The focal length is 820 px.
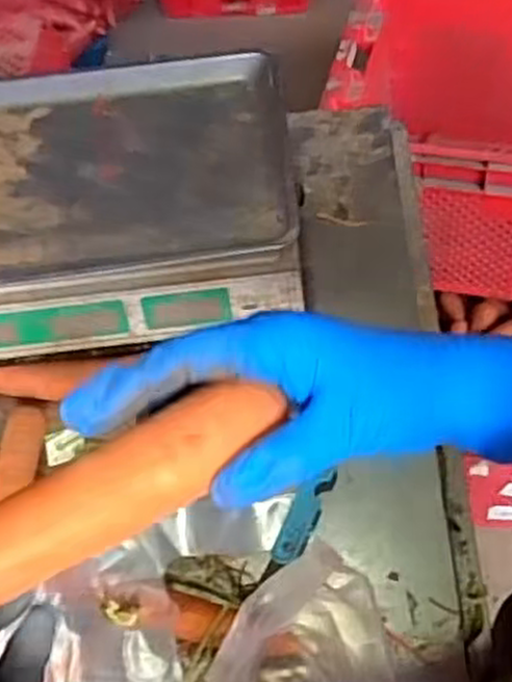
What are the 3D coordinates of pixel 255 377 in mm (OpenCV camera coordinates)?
(0, 14, 316)

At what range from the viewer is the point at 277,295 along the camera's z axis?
64.0cm

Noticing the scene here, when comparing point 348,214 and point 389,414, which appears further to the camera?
point 348,214

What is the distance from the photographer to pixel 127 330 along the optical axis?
657mm

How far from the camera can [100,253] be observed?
2.092 feet

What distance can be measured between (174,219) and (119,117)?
0.453 feet

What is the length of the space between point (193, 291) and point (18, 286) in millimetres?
131

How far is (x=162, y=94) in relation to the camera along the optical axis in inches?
28.94

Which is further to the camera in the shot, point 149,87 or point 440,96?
point 440,96

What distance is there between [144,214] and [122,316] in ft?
0.271

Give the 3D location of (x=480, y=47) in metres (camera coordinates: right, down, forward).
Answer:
(0.369, -0.482, 1.320)

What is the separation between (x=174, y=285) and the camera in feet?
2.119

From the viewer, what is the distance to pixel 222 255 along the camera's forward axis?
0.627 m

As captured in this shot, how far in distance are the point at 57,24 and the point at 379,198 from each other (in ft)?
4.661

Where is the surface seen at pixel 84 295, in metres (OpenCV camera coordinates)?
(-0.131, -0.035, 0.648)

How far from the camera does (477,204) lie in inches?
44.72

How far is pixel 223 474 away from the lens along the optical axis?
0.302 meters

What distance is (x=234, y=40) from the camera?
2.413 metres

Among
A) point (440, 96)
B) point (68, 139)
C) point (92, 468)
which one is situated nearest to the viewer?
point (92, 468)

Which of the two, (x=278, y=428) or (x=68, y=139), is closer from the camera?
(x=278, y=428)

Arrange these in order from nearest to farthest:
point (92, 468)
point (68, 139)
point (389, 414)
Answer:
point (92, 468), point (389, 414), point (68, 139)

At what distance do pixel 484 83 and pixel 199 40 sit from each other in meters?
1.226

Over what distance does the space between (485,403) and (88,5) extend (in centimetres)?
186.2
